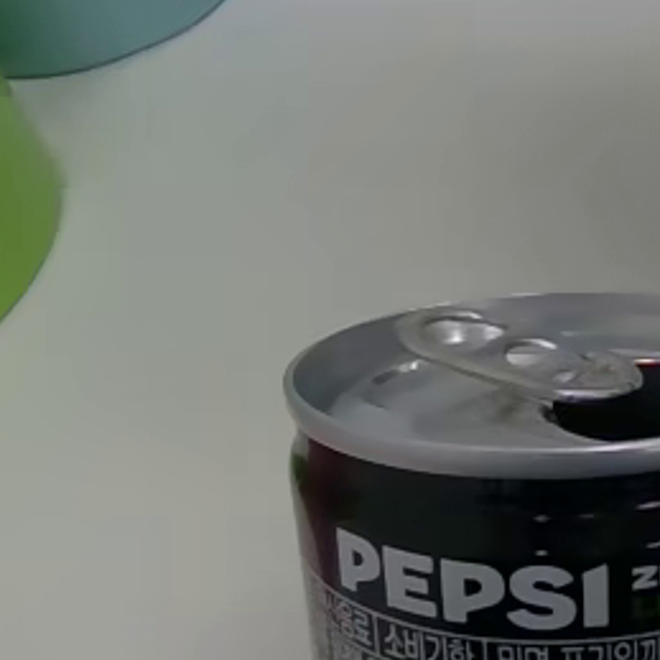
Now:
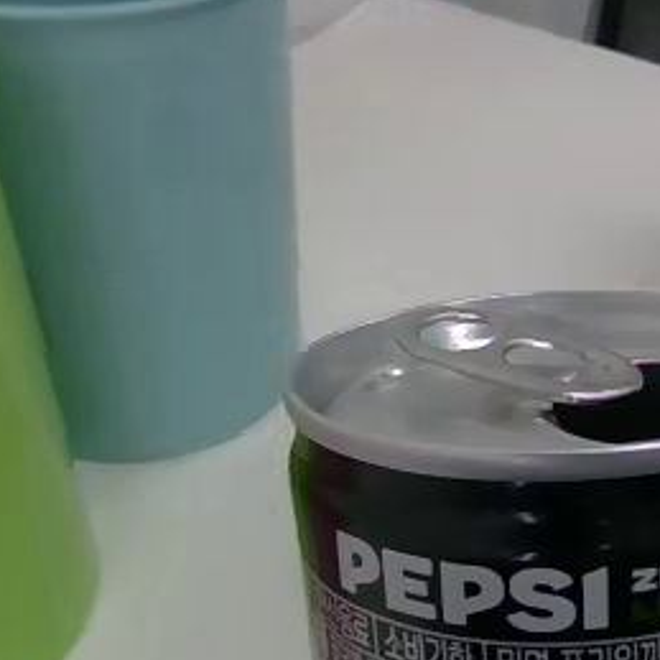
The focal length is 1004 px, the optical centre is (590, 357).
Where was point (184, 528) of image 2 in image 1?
[147, 127]
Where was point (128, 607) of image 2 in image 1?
[99, 215]
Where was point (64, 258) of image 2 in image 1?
out of view
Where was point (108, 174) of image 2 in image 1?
out of view
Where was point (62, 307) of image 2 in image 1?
out of view
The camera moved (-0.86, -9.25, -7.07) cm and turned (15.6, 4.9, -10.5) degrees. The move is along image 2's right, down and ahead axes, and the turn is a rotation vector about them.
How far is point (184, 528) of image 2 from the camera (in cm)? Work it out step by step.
Match in image 1: (147, 127)
Lens distortion: small
Corrected for the turn = (147, 127) rotated by (-15.6, -4.9, 10.5) degrees = (84, 315)
Shift in y = 315 − 528 = -213 px
Pixels from centre = 315 − 357 = -42 px
Depth = (focal length × move down − pixels from centre × move ahead) / shift = (1004 × (-9.25) − (-42) × (-7.07)) / (-213) = (-9287 − 296.94) / (-213) = -9583.94 / (-213) = 45.0 cm
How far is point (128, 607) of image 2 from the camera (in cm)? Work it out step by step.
Match in image 1: (99, 215)
Lens distortion: small
Corrected for the turn = (99, 215) rotated by (-15.6, -4.9, 10.5) degrees = (6, 390)
Shift in y = 390 − 607 = -217 px
Pixels from centre = 390 − 357 = 33 px
Depth = (focal length × move down − pixels from centre × move ahead) / shift = (1004 × (-9.25) − 33 × (-7.07)) / (-217) = (-9287 − (-233.31)) / (-217) = -9053.69 / (-217) = 41.7 cm
